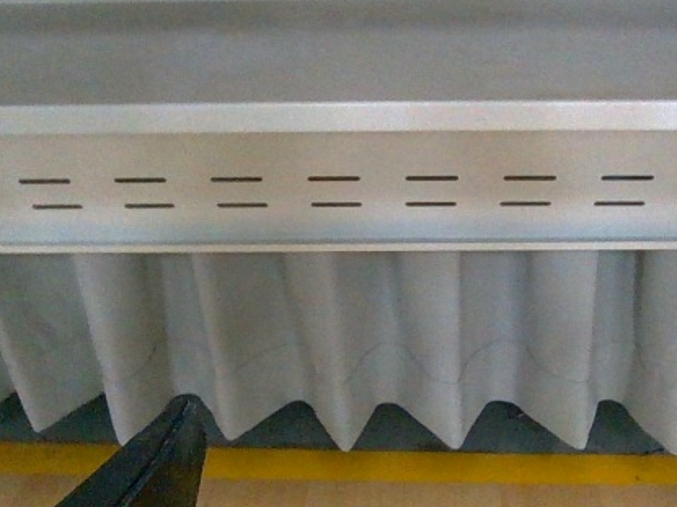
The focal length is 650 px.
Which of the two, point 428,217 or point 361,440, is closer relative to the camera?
point 428,217

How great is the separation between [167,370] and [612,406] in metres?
0.511

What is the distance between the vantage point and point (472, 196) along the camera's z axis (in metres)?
0.613

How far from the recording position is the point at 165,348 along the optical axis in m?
0.769

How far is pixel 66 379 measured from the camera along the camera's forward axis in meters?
0.734

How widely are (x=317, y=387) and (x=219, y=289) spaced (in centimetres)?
15.6

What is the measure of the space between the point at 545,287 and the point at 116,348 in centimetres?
49.4

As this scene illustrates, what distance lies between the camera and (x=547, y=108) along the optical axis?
1.462 ft

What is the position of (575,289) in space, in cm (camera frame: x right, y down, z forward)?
(27.0, 4.1, 72.3)

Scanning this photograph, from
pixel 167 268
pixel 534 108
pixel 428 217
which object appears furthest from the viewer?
pixel 167 268

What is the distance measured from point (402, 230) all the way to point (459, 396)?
196mm

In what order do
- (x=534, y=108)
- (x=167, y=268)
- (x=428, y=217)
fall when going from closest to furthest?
(x=534, y=108) < (x=428, y=217) < (x=167, y=268)

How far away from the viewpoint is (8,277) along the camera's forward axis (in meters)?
0.768

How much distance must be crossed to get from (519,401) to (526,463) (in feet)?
0.351

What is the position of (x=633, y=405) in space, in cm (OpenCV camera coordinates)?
(32.6, 16.8, 69.3)

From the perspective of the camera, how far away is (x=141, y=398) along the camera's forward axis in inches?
28.84

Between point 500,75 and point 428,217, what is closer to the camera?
point 500,75

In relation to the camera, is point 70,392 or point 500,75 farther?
point 70,392

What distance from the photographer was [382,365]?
0.739 meters

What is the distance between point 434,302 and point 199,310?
27.8cm

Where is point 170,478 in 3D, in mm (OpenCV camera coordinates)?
(-23, 31, 90)

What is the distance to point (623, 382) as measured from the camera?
27.57 inches

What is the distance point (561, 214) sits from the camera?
635 mm
